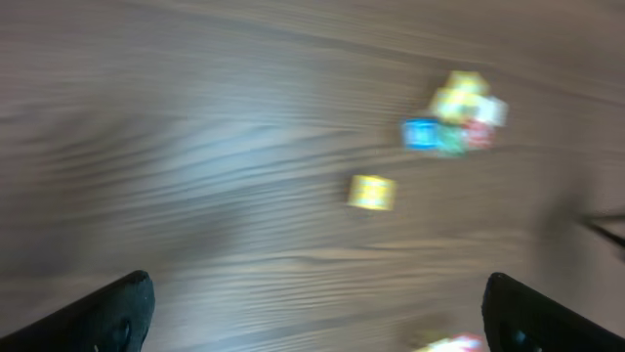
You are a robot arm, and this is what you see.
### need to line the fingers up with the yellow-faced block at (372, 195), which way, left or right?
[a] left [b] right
[b]

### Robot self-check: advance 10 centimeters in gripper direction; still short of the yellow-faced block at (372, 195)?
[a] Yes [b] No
[a]

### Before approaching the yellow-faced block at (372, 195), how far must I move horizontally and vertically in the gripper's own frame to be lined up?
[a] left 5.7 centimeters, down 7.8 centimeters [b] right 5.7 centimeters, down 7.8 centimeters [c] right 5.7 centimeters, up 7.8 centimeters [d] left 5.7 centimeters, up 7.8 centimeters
[b]

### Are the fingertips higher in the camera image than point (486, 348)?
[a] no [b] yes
[b]

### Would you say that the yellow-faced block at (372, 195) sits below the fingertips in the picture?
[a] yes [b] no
[b]

